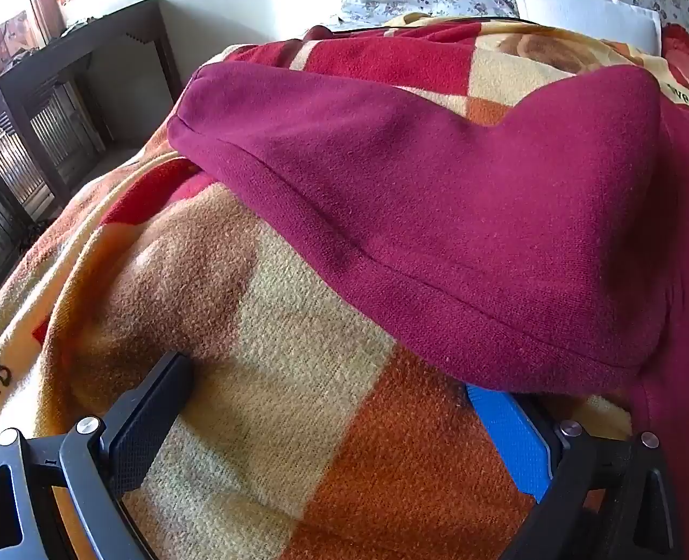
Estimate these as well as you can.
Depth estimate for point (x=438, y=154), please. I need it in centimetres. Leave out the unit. 14.0
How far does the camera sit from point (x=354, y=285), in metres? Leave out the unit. 0.100
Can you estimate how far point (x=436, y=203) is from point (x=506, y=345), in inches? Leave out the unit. 2.5
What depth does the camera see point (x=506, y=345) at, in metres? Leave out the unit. 0.076
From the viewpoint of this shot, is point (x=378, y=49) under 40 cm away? yes
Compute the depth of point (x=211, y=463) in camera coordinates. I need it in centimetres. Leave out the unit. 8.2
